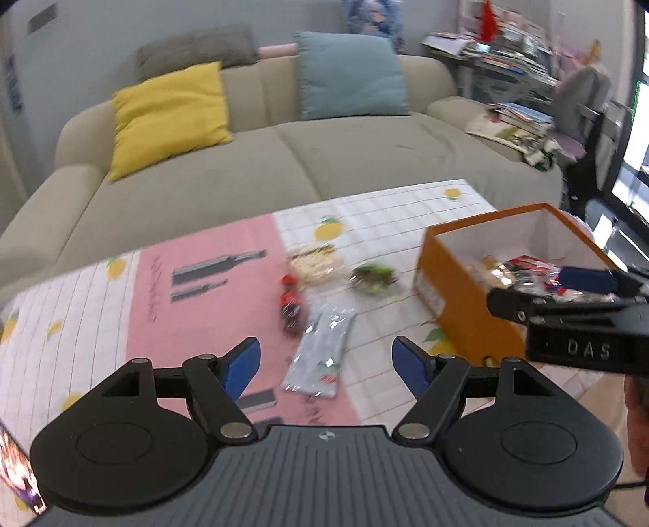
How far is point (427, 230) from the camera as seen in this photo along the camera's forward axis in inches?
14.45

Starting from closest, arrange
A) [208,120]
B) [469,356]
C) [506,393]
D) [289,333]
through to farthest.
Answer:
1. [506,393]
2. [469,356]
3. [289,333]
4. [208,120]

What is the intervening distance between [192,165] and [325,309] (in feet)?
2.105

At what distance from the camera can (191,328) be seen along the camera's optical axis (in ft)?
1.318

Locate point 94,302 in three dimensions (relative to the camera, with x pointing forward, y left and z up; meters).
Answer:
(0.438, 0.431, -0.058)

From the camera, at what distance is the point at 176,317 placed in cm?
41.7

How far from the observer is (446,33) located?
1.132 meters

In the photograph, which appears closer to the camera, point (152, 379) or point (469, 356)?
point (152, 379)

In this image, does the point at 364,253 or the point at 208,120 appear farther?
the point at 208,120

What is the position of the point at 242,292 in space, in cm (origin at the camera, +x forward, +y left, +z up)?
(45.0, 12.9, -3.3)

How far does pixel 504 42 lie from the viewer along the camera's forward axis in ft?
3.729

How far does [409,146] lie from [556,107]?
80.8 centimetres

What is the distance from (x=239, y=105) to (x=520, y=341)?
1190 mm

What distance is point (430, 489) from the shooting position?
0.138ft

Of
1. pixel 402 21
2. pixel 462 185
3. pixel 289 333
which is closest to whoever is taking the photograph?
pixel 289 333

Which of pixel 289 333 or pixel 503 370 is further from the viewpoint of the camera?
pixel 289 333

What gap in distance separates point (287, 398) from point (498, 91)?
1.694 meters

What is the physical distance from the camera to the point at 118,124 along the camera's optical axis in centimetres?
82.0

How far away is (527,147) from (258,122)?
1041 mm

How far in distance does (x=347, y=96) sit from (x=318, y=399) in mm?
1079

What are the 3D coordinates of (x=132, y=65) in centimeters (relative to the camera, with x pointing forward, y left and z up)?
(88.1, 84.5, 89.8)

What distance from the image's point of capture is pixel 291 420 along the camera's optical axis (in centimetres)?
30.8

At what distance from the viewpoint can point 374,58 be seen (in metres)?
1.005
